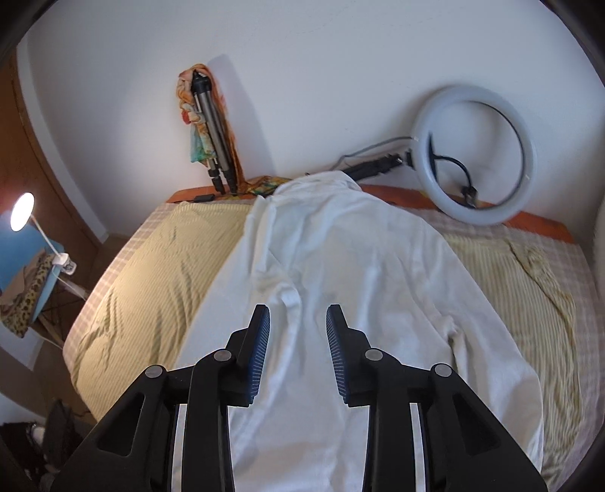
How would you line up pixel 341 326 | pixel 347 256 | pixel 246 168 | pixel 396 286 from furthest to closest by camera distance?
pixel 246 168 → pixel 347 256 → pixel 396 286 → pixel 341 326

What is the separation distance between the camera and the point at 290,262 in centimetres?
35.2

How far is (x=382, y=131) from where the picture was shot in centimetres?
37.6

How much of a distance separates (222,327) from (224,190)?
1.271 feet

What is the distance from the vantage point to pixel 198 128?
16.45 inches

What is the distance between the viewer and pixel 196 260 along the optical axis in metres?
0.412

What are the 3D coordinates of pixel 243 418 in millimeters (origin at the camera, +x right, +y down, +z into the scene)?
(-63, 195, 214)

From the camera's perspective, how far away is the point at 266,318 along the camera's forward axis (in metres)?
0.112

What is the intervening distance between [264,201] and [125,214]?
1024mm

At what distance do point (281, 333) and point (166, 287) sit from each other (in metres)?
0.251

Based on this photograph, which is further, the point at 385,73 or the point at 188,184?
the point at 188,184

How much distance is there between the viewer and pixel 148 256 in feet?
1.524

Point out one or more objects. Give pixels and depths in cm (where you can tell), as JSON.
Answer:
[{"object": "lamp", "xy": [21, 212]}, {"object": "ring light", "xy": [477, 159]}, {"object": "white garment", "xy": [340, 273], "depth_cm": 32.1}, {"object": "bed", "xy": [151, 265], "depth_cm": 43.8}, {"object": "folded tripod", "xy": [216, 133], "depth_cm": 43.7}]

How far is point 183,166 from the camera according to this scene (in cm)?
60.4

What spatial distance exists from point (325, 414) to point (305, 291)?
0.538ft

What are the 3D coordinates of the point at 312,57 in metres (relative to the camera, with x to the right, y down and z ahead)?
(0.025, -0.338, 0.306)

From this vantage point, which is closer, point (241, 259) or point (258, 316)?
point (258, 316)

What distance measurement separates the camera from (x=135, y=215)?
37.77 inches
